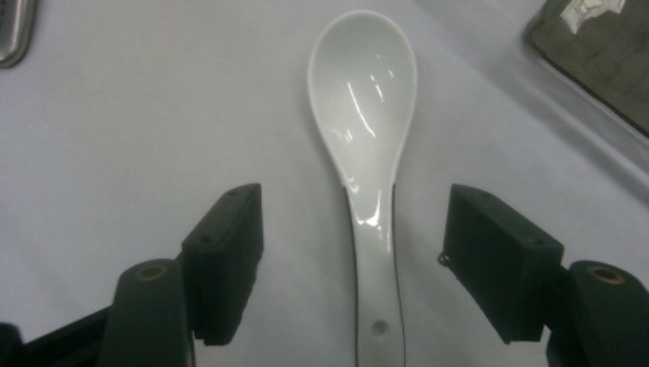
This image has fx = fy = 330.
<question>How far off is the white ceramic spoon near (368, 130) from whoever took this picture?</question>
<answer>14.0 cm</answer>
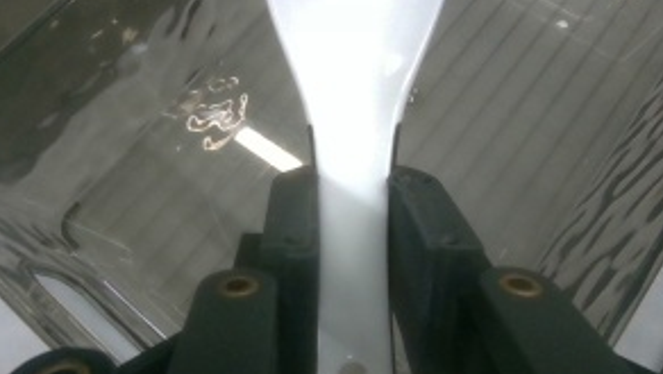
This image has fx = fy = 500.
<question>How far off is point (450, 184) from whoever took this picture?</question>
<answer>19.1 cm</answer>
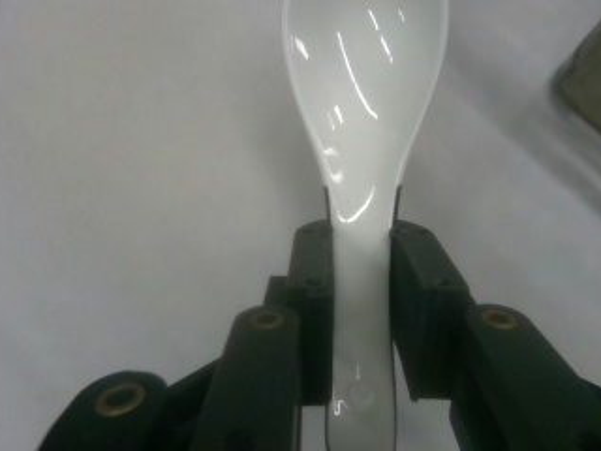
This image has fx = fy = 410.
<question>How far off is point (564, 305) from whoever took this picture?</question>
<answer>13.1 cm</answer>
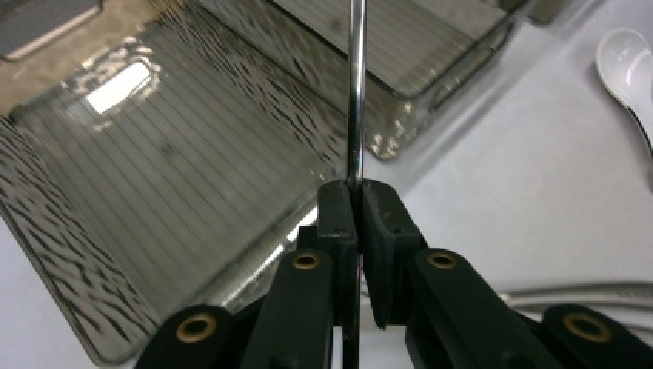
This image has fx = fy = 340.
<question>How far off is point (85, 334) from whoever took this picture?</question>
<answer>13.8 cm</answer>
